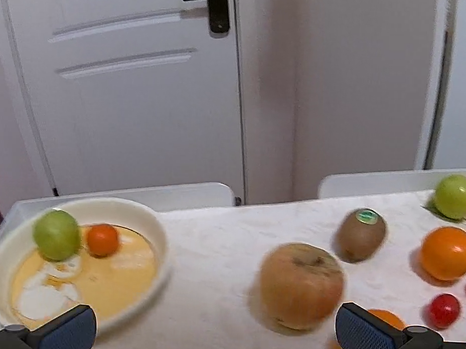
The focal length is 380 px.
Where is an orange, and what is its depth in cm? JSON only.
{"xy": [447, 254], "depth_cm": 30.4}
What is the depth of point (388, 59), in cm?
53.0
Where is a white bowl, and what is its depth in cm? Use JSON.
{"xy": [133, 215], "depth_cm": 41.2}
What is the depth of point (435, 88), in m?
0.43
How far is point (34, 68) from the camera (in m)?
1.12
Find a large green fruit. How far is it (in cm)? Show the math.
Position in the image: (57, 235)
Endpoints: (46, 212), (68, 258)
Size in pixels = √((68 − 46)² + (258 − 212)²) = 51 px
True size ≈ 5.3 cm
Depth = focal length × true size ÷ size in pixels = 380 × 5.3 ÷ 51 = 39.5 cm
